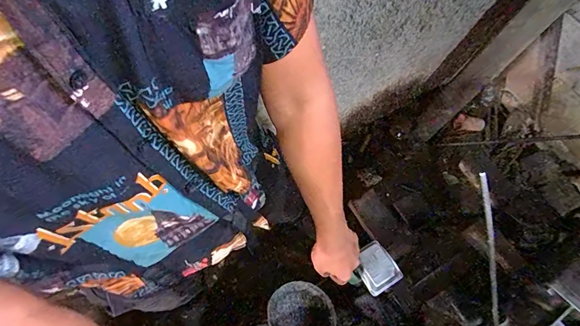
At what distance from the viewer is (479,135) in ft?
4.745

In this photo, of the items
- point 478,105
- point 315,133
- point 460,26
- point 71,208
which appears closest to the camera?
point 71,208

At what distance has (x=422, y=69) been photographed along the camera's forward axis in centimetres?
135.6

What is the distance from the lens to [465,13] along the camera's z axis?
3.857ft

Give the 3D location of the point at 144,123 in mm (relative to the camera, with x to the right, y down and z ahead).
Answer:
(-115, -31, 284)

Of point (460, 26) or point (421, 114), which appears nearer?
point (460, 26)

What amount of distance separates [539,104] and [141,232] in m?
1.569

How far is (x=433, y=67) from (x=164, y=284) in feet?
4.309

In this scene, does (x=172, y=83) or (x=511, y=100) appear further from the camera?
(x=511, y=100)

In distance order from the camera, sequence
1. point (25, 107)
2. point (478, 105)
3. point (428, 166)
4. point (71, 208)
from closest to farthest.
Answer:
point (25, 107)
point (71, 208)
point (428, 166)
point (478, 105)

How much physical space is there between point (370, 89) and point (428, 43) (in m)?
0.239

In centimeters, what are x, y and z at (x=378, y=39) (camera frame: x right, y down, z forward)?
(25.8, -36.0, 103.6)

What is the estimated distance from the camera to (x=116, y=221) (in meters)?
0.327

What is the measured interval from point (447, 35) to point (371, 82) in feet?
1.011

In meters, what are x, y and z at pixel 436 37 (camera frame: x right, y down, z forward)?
(0.491, -0.422, 1.196)

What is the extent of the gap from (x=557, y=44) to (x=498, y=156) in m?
0.435

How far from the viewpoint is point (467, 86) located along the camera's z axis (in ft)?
4.750

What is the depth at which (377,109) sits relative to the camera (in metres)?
1.423

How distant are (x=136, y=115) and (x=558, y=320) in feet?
2.016

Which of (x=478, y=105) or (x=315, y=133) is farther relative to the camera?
(x=478, y=105)

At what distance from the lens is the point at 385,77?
126.5 centimetres

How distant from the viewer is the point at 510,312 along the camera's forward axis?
0.550 meters

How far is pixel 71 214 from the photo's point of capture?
0.289m
